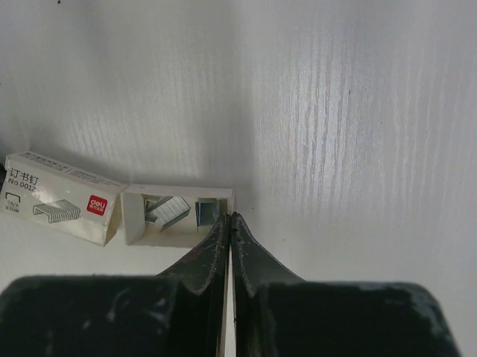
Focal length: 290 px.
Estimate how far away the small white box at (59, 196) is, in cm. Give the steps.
Actual size ~ 5.5 cm
Endpoints: (6, 178), (120, 217)
Size in the image = sqrt((120 - 6)**2 + (217 - 178)**2) = 120 px
Distance = focal length * actual size / size in the image = 290 * 5.5 / 120 = 13.3 cm
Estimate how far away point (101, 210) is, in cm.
14.0
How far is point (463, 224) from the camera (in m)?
0.153
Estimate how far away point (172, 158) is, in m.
0.146
